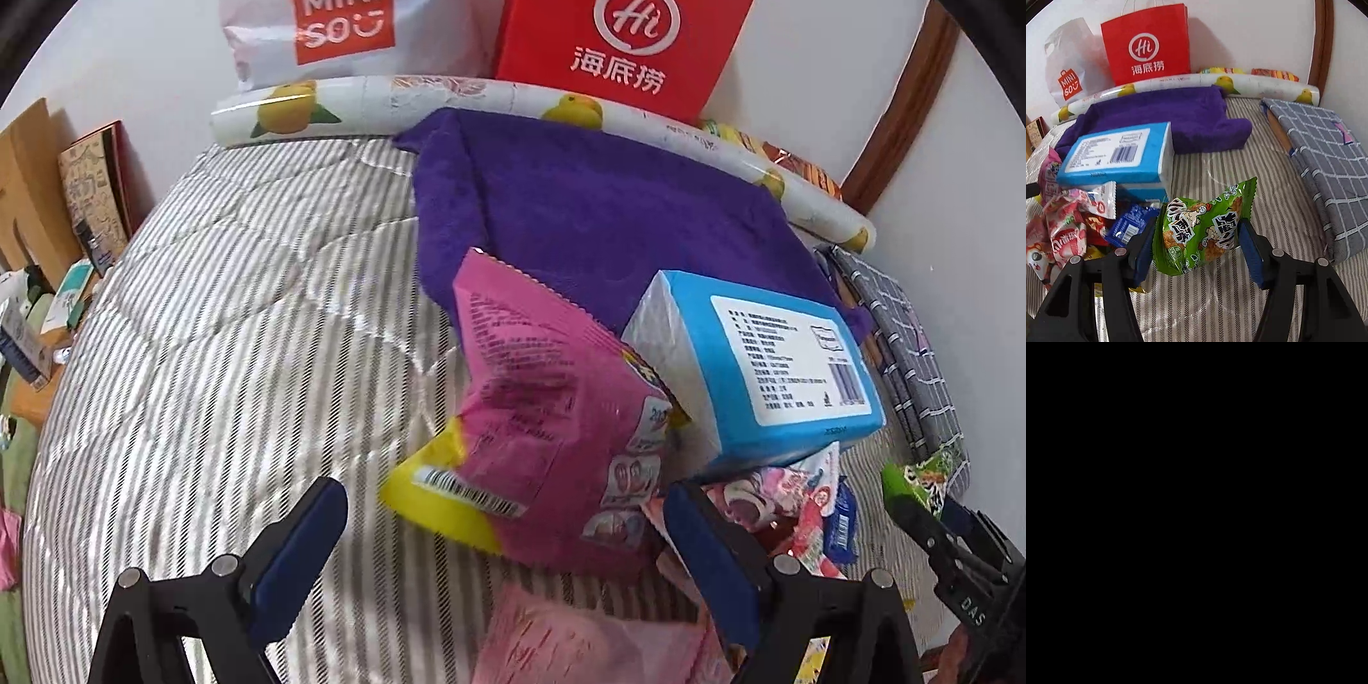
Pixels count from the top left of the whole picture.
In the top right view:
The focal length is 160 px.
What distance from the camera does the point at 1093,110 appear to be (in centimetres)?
34.5

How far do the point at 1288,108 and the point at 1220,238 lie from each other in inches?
12.29

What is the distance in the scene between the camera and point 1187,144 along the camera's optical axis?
23.2 cm

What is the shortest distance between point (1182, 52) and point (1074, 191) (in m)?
0.393

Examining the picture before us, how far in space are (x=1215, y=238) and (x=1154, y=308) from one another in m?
0.103

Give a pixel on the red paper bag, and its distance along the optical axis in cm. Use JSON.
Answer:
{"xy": [1146, 44], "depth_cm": 31.0}

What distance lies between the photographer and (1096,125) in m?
0.333

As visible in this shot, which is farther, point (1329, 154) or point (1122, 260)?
point (1329, 154)

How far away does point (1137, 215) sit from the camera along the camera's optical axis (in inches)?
6.13

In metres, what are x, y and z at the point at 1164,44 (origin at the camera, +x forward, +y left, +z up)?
(0.317, 0.083, 0.324)

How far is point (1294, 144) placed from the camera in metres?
0.222

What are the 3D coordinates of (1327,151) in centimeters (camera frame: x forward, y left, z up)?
(20.5, -21.7, 3.5)

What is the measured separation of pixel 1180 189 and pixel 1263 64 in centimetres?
53.2

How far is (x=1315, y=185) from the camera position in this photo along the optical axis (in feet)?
0.549

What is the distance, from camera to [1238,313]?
10.2 centimetres

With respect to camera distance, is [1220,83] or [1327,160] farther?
[1220,83]

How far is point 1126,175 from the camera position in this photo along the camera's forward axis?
0.496 feet

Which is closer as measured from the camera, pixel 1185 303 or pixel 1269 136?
pixel 1185 303
